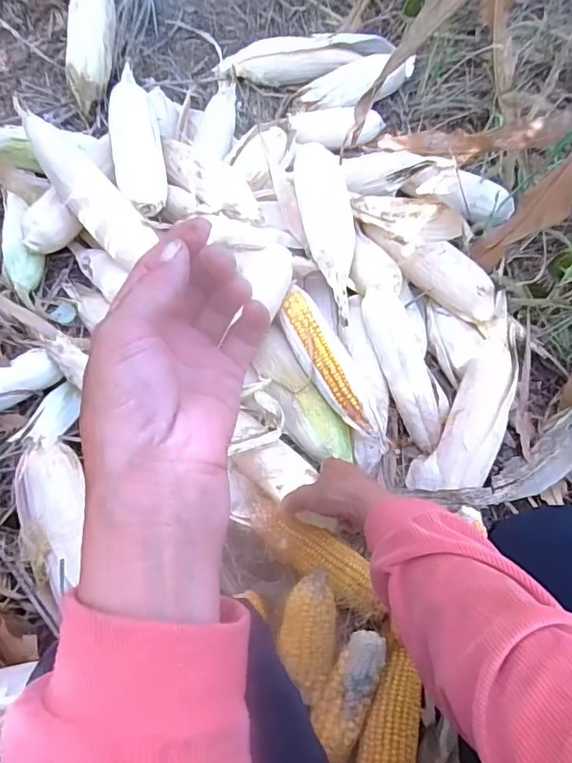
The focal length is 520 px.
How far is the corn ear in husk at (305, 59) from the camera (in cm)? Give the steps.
Edge pixels: (217, 67), (393, 50)
True span ≈ 30.6 cm
Apparent span = √((393 − 217)² + (67 − 50)²) = 177 px
Depth = focal length × true span / apparent span = 520 × 30.6 / 177 = 89.9 cm
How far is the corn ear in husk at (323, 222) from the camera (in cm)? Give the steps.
Edge pixels: (307, 143), (347, 323)
True span ≈ 24.5 cm
Apparent span = √((347 − 307)² + (323 − 143)²) = 184 px
Depth = focal length × true span / apparent span = 520 × 24.5 / 184 = 69.2 cm
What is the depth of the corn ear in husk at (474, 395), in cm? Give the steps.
Edge pixels: (504, 294), (406, 488)
True span ≈ 27.6 cm
Apparent span = √((504 − 406)² + (488 − 294)²) = 217 px
Depth = focal length × true span / apparent span = 520 × 27.6 / 217 = 66.1 cm
